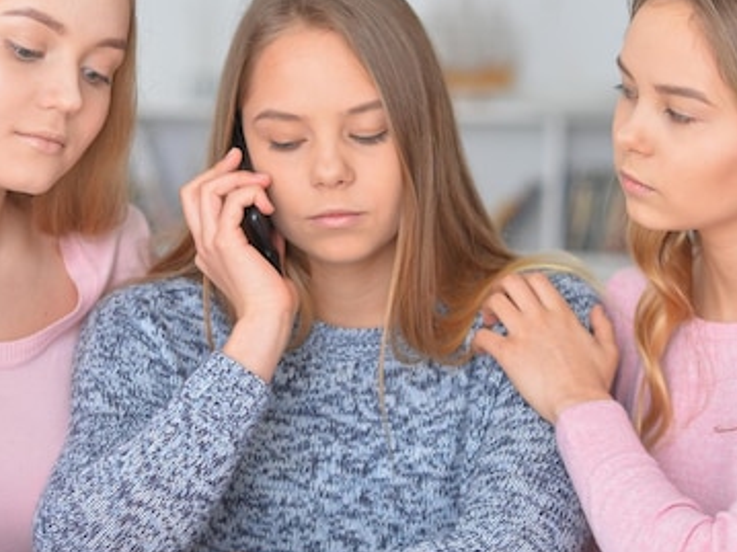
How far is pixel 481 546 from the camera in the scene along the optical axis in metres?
1.67

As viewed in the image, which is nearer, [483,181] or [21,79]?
[21,79]

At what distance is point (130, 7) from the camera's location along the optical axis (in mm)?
1935

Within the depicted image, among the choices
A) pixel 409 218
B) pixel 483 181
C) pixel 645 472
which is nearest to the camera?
pixel 645 472

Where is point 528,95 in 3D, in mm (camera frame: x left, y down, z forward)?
(-451, -509, 4930)

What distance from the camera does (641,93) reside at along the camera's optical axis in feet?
5.69

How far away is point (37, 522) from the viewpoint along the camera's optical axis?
173cm

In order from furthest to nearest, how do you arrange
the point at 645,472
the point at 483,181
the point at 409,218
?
the point at 483,181 > the point at 409,218 > the point at 645,472

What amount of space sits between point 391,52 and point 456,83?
121 inches

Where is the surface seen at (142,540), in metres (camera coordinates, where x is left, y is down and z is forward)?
(0.22, 0.26, 1.69)

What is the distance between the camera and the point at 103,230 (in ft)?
6.88

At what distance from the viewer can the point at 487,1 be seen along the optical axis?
15.9 feet

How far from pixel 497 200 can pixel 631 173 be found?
10.8 ft

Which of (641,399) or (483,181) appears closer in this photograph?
(641,399)

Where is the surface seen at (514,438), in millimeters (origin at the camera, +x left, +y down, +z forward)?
(-149, 166, 1785)

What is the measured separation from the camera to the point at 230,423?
170cm

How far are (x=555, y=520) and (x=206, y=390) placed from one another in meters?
0.37

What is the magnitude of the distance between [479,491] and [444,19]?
3.20 meters

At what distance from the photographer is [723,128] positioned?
1700 millimetres

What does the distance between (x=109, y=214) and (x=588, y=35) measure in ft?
9.84

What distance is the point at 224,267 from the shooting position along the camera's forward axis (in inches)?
73.8

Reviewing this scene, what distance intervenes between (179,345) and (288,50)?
0.34m
